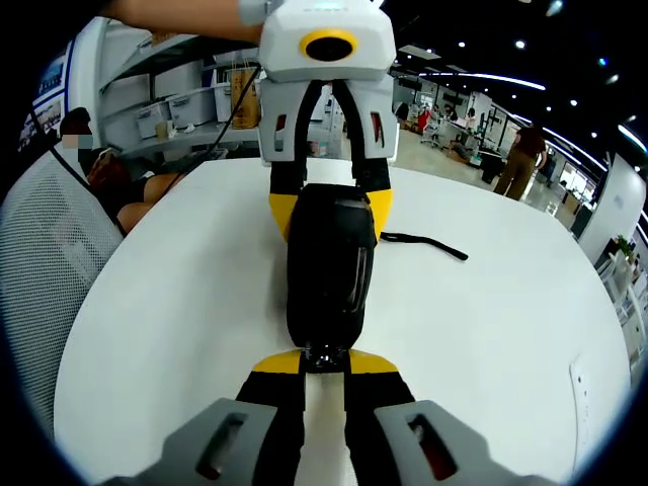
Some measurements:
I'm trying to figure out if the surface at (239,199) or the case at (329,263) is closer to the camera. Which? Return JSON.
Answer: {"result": "case at (329,263)"}
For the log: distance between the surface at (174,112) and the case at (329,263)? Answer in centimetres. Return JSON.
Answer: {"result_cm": 144.3}
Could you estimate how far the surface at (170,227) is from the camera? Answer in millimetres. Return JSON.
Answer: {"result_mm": 214}
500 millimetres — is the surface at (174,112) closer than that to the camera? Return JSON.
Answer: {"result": false}
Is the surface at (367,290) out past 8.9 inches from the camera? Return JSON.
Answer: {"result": false}
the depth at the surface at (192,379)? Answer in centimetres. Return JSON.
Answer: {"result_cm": 10.3}
